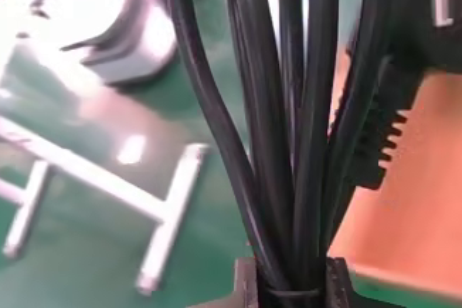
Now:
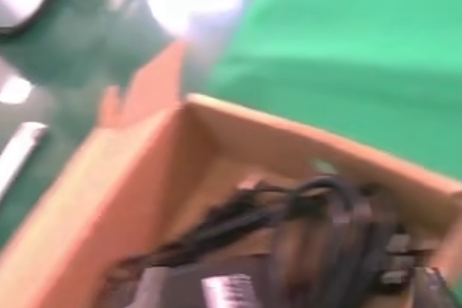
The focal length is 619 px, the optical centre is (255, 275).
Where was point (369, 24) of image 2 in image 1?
out of view
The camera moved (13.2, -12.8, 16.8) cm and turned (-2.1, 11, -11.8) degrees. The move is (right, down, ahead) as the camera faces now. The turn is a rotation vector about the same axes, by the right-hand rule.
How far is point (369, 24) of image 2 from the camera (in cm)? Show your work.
In image 1: out of view, so can't triangulate
Estimated depth: about 37.8 cm
